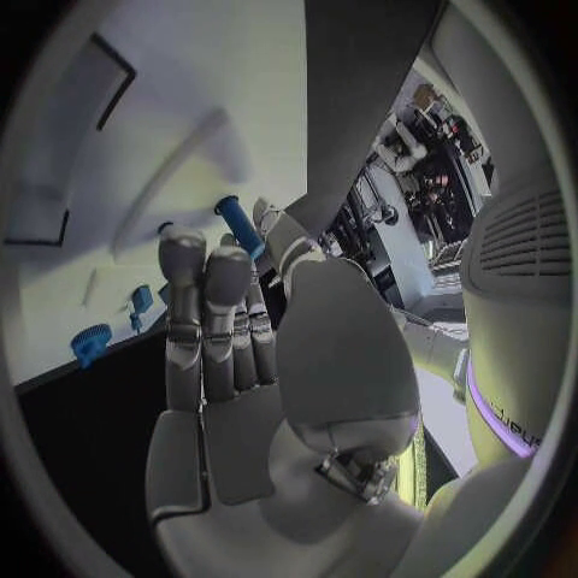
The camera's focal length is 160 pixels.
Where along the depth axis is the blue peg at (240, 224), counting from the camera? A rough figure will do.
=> Close to 11 cm.
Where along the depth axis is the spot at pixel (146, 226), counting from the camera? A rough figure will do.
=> Close to 8 cm.
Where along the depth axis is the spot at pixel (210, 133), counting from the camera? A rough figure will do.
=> Close to 7 cm.
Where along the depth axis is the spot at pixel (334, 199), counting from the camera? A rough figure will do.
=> Close to 33 cm.
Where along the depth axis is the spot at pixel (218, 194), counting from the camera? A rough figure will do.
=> Close to 11 cm.
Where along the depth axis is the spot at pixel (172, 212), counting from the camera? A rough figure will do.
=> Close to 9 cm.
